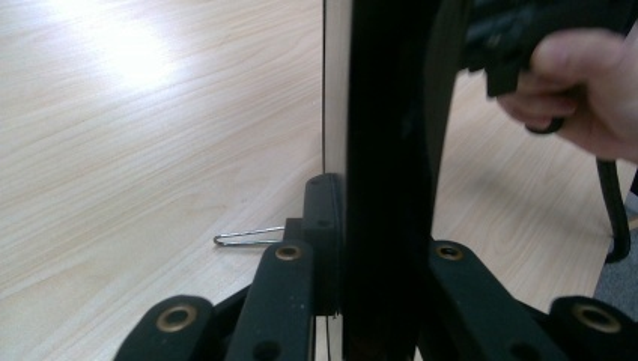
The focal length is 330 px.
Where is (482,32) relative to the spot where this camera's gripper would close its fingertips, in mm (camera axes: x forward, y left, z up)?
(60, -77, 87)

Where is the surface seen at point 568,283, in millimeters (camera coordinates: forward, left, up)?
(253, -194, -80)

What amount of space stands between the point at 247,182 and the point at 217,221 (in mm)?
40

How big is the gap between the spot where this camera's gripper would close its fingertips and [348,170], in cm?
5.8

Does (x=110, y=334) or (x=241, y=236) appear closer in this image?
(x=110, y=334)

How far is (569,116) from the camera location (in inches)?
8.51

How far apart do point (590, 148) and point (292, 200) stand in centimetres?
21.2

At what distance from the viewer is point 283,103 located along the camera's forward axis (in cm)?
31.2

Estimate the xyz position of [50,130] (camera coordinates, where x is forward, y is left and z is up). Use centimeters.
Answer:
(24.6, 20.4, 3.9)

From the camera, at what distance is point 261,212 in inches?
9.43

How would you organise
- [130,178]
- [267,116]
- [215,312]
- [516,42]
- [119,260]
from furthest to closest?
[267,116]
[130,178]
[119,260]
[516,42]
[215,312]

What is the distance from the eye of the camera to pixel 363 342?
7.2cm

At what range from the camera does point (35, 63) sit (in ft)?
0.93

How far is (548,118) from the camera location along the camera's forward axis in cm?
21.4

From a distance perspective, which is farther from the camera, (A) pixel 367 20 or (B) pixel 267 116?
(B) pixel 267 116

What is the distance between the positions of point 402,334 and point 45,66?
35.8cm

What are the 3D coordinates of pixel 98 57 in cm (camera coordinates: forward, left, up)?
(30.1, 20.5, 11.4)

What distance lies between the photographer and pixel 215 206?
9.28 inches

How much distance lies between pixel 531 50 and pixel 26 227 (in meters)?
0.31

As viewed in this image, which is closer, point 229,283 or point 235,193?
point 229,283

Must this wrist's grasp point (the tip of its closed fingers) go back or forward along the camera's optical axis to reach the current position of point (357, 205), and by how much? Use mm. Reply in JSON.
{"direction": "back", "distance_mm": 56}

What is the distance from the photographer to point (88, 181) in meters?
0.23

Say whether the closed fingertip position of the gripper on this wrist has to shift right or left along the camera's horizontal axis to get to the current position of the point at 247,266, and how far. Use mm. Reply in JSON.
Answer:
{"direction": "left", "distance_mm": 57}

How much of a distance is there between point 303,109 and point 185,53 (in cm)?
13.4

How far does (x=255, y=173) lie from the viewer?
259mm

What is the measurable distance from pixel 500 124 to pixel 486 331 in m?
0.36

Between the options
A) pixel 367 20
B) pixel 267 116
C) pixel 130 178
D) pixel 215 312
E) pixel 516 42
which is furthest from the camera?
pixel 267 116
